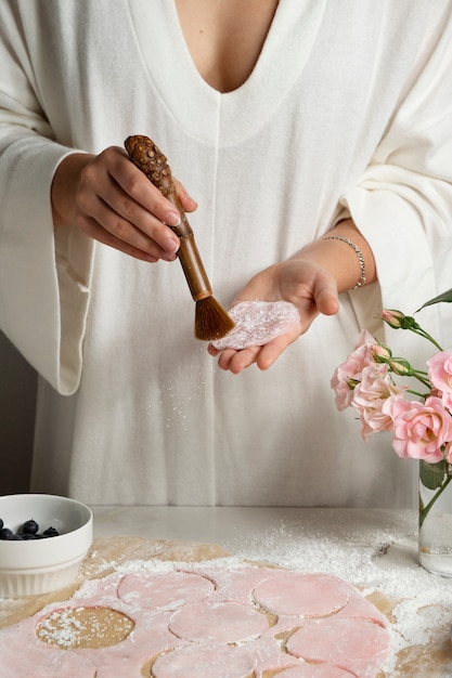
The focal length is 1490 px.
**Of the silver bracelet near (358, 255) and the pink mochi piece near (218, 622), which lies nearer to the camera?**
the pink mochi piece

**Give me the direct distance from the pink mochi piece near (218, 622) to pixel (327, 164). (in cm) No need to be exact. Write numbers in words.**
fifty-five centimetres

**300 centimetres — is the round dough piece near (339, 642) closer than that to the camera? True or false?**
true

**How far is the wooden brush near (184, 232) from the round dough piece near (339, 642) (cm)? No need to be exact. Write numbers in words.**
thirty-nine centimetres

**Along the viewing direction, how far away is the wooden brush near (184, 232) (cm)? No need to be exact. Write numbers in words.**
one hundred thirty-five centimetres

